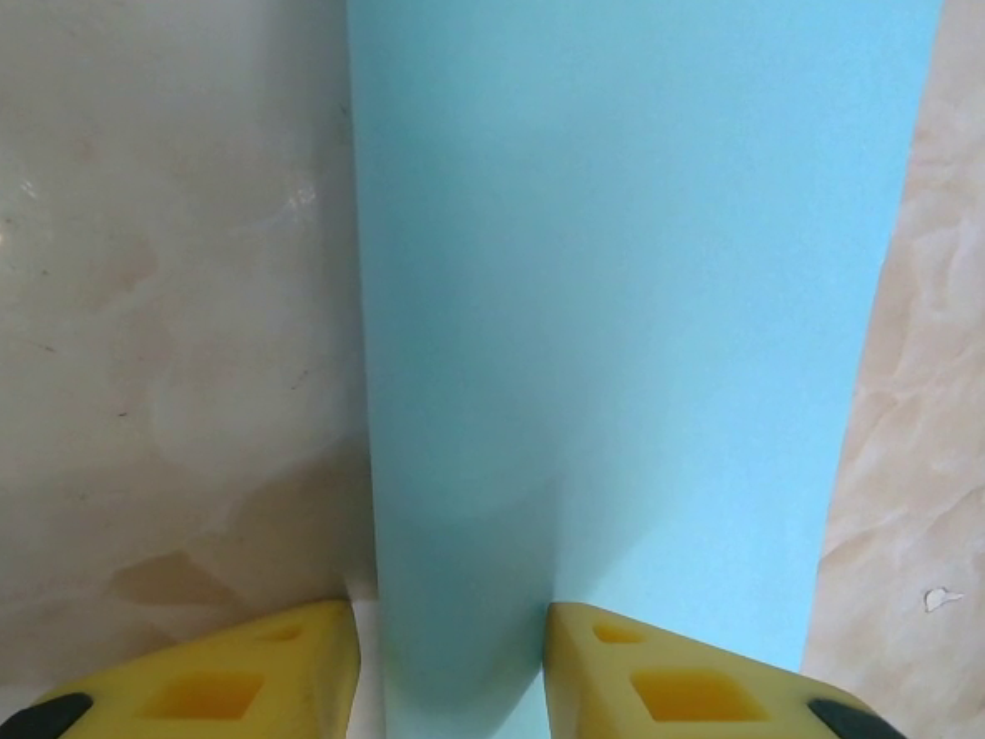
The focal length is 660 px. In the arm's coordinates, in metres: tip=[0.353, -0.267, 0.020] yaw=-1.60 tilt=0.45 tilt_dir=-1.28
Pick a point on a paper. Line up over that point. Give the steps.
Paper: at (638, 323)
Spot straight below the gripper: (441, 625)
Error right in the picture ~ 0.029 m
Error up in the picture ~ 0.043 m
Picture right, in the arm's axes = (cos(yaw), sin(yaw)) = (cos(-1.60), sin(-1.60)) = (-0.029, -1.000)
Picture up, in the arm's axes = (-sin(yaw), cos(yaw)) = (1.000, -0.029)
Move = error right * picture right + error up * picture up = 0.029 * (-0.029, -1.000) + 0.043 * (1.000, -0.029) = (0.042, -0.030) m
Goal = tip + move = (0.353, -0.267) + (0.042, -0.030) = (0.395, -0.297) m
Length of the move = sqrt(0.042**2 + (-0.030)**2) = 0.052 m
Lined up before the move (within 0.02 m)? 0.052 >= 0.02, so no
